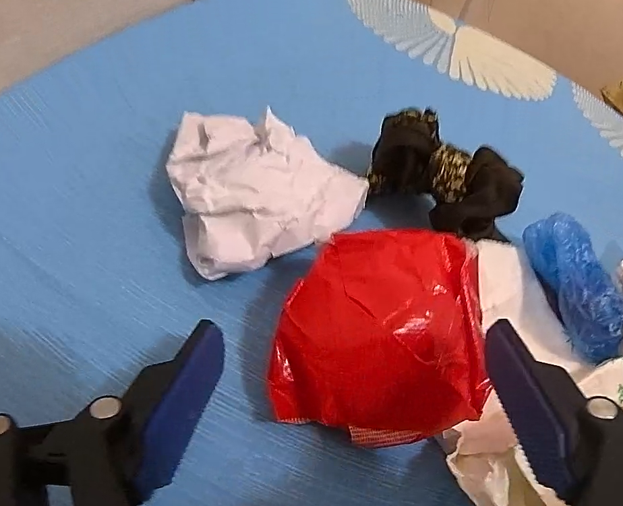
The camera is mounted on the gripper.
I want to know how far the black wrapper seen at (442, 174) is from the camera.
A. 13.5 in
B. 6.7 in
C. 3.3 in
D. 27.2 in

B. 6.7 in

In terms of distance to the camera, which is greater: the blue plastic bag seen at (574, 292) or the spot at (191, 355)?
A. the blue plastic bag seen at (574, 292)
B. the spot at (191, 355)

A. the blue plastic bag seen at (574, 292)

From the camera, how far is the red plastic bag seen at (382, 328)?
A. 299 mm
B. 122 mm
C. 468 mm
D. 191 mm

B. 122 mm

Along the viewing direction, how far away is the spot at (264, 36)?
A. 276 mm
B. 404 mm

A. 276 mm

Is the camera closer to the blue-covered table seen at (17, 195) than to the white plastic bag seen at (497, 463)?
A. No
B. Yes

A. No

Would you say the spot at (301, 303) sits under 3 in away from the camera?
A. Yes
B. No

B. No

